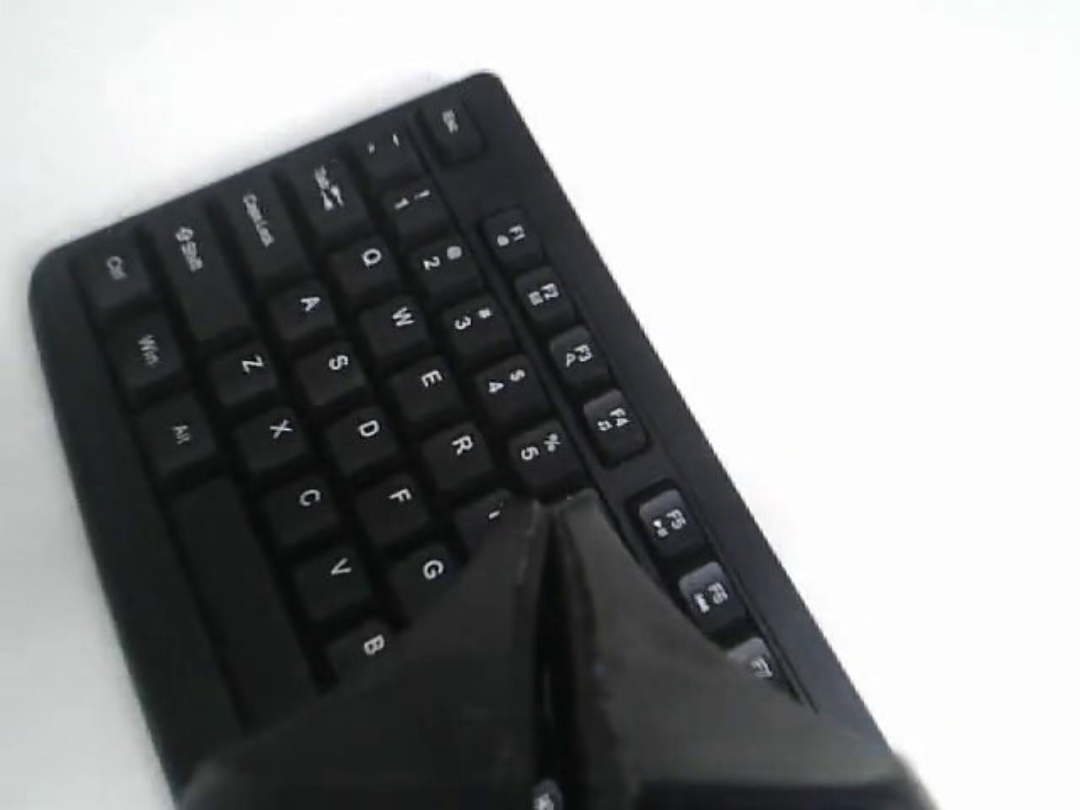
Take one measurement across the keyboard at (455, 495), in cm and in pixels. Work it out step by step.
Real size ≈ 14.4 cm
Opposite edges: (120, 636), (682, 401)
Apparent size = √((682 − 120)² + (636 − 401)²) = 609 px
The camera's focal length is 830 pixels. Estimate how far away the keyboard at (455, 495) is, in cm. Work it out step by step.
Distance = focal length × real size / apparent size = 830 × 14.4 / 609 = 19.6 cm
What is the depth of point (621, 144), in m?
0.246
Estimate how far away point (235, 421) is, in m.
0.203
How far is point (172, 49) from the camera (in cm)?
24.7
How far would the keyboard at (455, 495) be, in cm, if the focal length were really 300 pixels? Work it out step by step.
Distance = focal length × real size / apparent size = 300 × 14.4 / 609 = 7.1 cm
